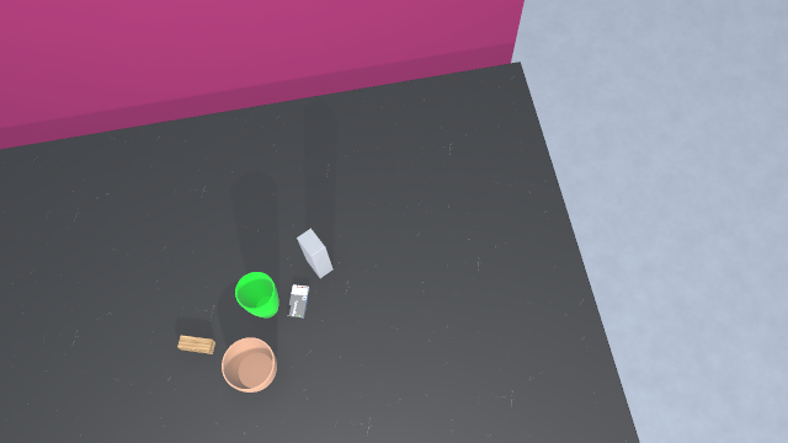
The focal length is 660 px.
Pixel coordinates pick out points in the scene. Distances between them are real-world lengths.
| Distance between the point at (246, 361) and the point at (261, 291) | 127 millimetres |
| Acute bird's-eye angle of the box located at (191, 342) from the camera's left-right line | 8 degrees |
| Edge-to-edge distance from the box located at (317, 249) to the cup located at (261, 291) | 75 millimetres |
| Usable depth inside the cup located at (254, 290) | 99 millimetres |
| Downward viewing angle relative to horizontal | 67 degrees |
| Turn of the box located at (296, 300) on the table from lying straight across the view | 82 degrees |
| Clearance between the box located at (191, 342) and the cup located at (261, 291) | 83 millimetres |
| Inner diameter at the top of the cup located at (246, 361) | 84 millimetres |
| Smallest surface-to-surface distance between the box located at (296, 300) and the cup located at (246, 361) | 73 millimetres |
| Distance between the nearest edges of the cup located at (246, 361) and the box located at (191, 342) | 47 millimetres |
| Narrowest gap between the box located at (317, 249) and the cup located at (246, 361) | 157 millimetres |
